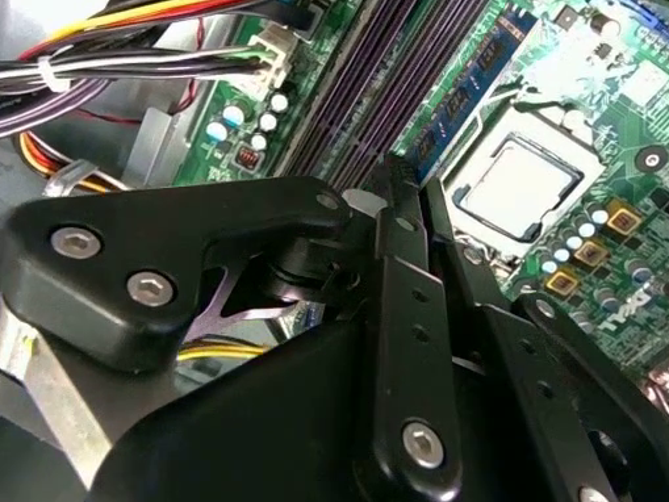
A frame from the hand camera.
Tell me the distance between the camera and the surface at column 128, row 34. 139 mm
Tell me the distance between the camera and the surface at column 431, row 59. 177 mm
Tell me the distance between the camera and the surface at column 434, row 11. 166 mm
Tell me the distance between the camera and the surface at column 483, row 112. 187 mm
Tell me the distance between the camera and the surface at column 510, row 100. 182 mm
